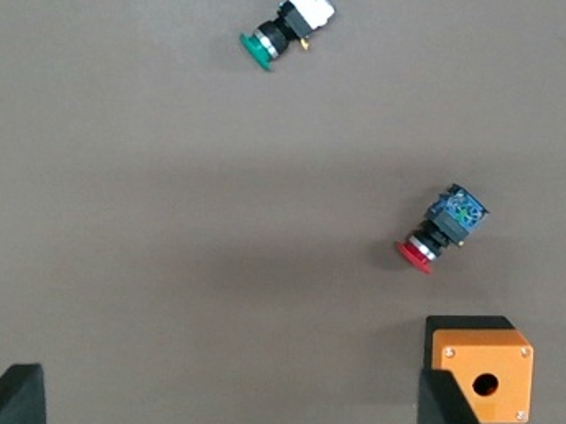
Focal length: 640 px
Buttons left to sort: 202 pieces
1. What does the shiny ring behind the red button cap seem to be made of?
Silvery metal
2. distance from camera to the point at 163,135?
559 mm
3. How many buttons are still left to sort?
202 pieces
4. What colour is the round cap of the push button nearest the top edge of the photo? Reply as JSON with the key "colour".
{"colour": "green"}
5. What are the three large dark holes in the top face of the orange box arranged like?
The orange box's top face has only one large dark hole, not three.
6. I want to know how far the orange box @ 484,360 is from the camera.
547 mm
